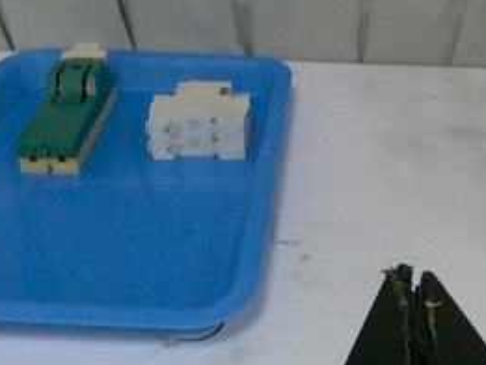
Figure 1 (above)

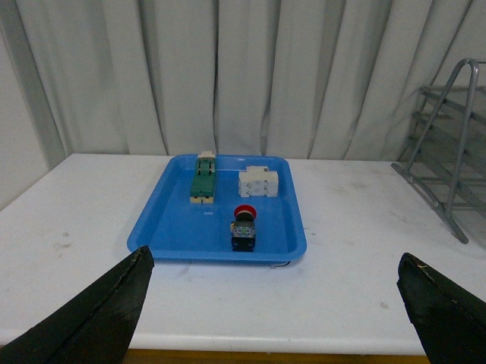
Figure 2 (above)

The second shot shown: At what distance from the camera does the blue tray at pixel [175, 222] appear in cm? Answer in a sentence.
The depth is 52.2 cm.
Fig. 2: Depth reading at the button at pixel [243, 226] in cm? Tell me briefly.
Somewhere near 46.8 cm.
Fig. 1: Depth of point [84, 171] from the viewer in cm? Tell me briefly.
58.1 cm from the camera.
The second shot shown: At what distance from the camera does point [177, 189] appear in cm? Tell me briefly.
61.3 cm, roughly.
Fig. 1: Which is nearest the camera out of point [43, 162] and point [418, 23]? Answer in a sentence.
The closer one is point [43, 162].
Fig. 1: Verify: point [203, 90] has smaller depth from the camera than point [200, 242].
nope
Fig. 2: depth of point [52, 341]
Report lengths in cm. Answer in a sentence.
It's about 6.1 cm away.
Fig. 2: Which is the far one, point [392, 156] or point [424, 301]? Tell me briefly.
Point [392, 156], by depth.
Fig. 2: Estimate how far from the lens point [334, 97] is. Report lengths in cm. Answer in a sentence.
Its depth is about 63.9 cm.
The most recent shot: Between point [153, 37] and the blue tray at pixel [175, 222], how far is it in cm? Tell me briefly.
Straight line: 35.8 cm.
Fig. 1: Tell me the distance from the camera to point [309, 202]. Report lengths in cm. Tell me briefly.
54.4 cm or so.
